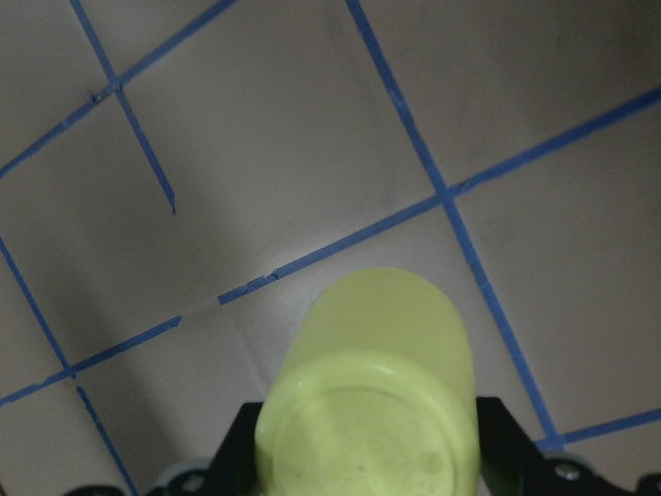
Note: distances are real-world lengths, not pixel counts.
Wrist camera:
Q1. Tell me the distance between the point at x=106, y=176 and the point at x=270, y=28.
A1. 23.3 cm

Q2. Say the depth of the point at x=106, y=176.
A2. 50.6 cm

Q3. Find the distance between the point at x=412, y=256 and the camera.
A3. 43.1 cm

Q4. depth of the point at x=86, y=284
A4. 54.5 cm

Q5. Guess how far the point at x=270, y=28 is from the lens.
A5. 42.3 cm

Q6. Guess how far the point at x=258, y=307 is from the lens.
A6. 48.8 cm

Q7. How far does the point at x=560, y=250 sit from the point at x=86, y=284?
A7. 49.2 cm

